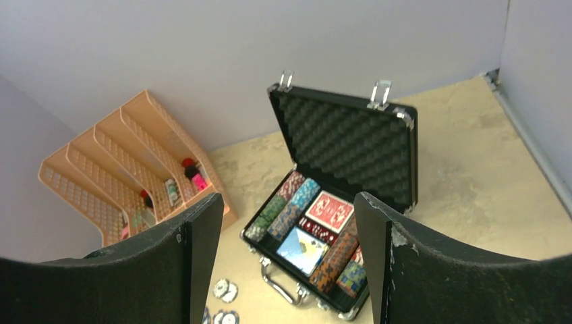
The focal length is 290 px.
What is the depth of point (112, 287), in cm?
5.8
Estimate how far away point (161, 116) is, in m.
0.738
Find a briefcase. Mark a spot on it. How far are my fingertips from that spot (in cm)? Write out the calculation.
Where the fingertips would meet: at (288, 196), depth ≈ 15.0 cm
Briefcase: at (350, 134), depth ≈ 49.8 cm
Ahead = object depth − fingertip depth = 49.8 − 15.0 = 34.8 cm
Right of the fingertips ≈ 10.2 cm
Down from the fingertips ≈ -7.0 cm
Straight-line distance = √(ahead² + right² + down²) = √(34.8² + 10.2² + (-7.0)²) = 36.9 cm
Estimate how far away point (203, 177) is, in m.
0.857
